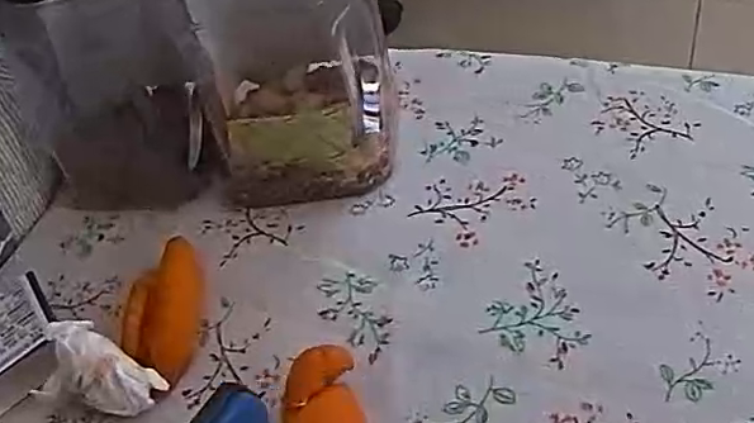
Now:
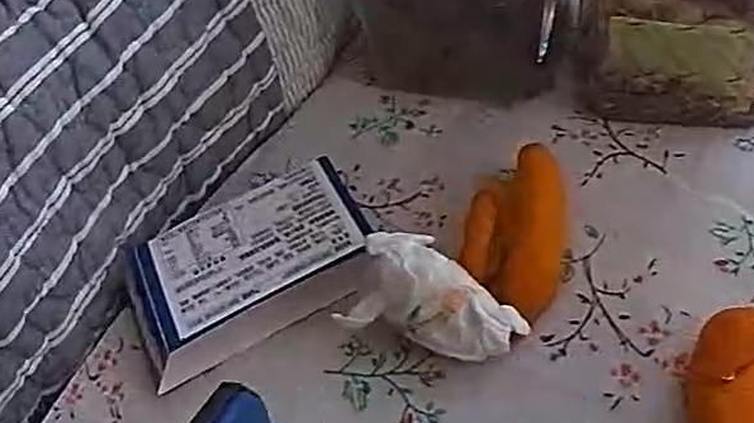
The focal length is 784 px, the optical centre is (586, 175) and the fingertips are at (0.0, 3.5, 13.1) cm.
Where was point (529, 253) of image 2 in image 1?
[168, 325]
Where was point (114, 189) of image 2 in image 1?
out of view
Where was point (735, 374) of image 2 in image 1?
[307, 401]
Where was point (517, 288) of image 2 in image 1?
[160, 354]
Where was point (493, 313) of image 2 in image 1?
[132, 374]
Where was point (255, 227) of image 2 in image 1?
out of view
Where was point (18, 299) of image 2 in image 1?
out of view
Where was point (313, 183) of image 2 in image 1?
[21, 292]
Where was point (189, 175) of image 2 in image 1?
out of view
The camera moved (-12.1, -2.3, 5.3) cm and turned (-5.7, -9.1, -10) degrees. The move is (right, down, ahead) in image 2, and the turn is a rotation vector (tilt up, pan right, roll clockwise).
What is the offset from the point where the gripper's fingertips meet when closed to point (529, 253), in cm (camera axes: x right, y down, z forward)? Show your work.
Match in image 1: (168, 325)
Lens distortion: too large to triangulate
Estimated depth ~ 28.3 cm
Right of the camera = (x - centre x) * depth / focal length = (529 - 586) * 28.3 / 784 = -2.1 cm
Down from the camera = (y - centre y) * depth / focal length = (253 - 175) * 28.3 / 784 = 2.8 cm
Offset = (right, down, depth) - fingertips = (-2.1, 2.8, 28.3) - (0.0, 3.5, 13.1) = (-2.1, -0.7, 15.2) cm
If I closed now, would that point be between the fingertips? no
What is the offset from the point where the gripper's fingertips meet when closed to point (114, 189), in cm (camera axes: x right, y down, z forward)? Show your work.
Match in image 1: out of view, so can't triangulate
Estimated depth ~ 26.9 cm
Right of the camera ~ -18.6 cm
Down from the camera ~ 0.5 cm
Offset = (right, down, depth) - fingertips = (-18.6, 0.5, 26.9) - (0.0, 3.5, 13.1) = (-18.6, -3.0, 13.8) cm
If I closed now, would that point be between the fingertips? no
